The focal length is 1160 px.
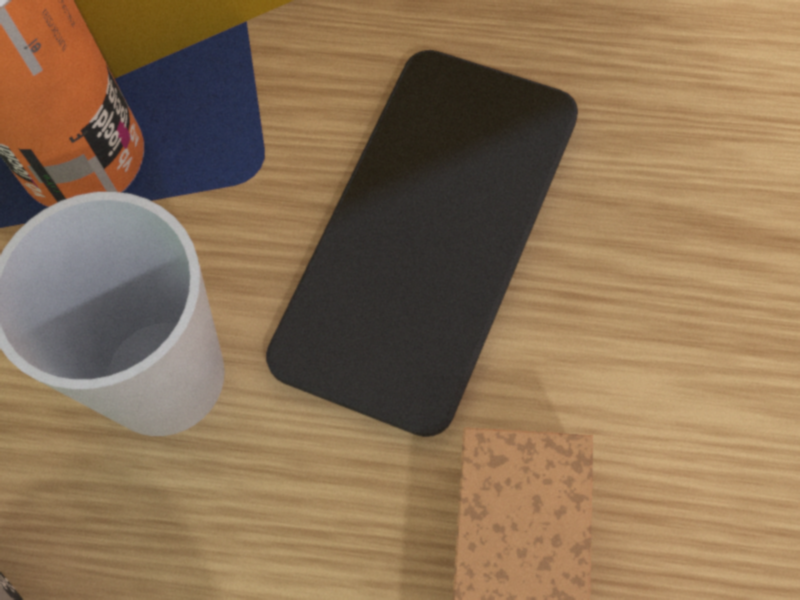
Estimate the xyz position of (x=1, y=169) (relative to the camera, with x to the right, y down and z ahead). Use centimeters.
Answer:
(-16.7, -5.5, 48.7)

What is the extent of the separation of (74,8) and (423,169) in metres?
0.146

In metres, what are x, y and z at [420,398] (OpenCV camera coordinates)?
(0.008, 0.036, 0.429)

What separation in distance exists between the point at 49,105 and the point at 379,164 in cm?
13.1

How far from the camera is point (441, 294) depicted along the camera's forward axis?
0.445 metres

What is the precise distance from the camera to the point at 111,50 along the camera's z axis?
485mm

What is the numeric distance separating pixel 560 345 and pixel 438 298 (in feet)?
0.164

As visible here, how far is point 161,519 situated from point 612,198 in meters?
0.215

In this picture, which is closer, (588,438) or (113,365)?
(588,438)

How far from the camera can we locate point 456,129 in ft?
1.549

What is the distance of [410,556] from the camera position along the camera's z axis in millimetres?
415

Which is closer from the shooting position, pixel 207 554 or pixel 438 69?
pixel 207 554

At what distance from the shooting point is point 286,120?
488 mm

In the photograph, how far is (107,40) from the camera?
479 mm

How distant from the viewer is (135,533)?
425 mm

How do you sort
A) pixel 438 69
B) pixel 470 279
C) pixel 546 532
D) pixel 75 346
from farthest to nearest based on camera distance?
pixel 438 69 → pixel 470 279 → pixel 75 346 → pixel 546 532

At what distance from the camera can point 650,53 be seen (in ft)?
1.607
